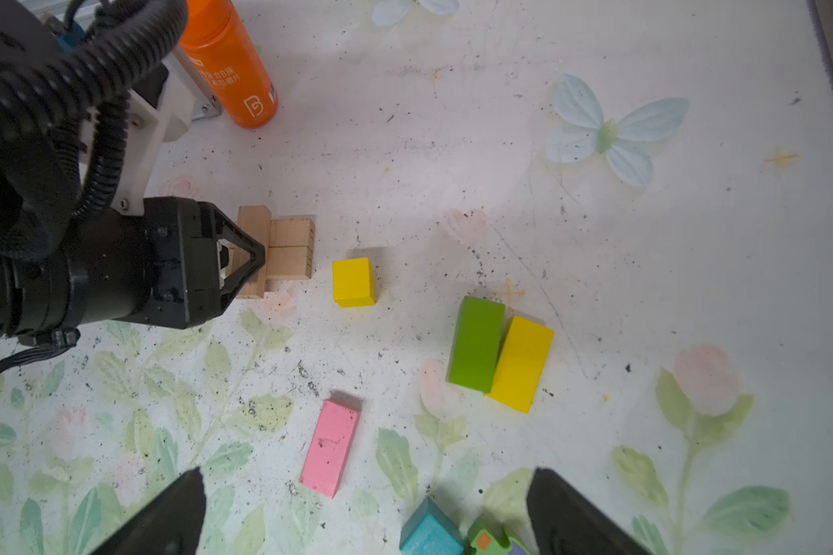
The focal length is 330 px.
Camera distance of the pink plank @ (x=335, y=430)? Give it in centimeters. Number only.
25.3

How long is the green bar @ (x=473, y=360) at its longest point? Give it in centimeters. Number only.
5.9

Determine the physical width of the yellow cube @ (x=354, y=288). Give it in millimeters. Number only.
32

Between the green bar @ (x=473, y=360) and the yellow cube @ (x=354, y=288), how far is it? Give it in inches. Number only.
3.9

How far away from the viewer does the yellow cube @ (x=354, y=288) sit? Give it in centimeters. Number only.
25.8

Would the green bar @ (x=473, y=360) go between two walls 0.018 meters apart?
Nope

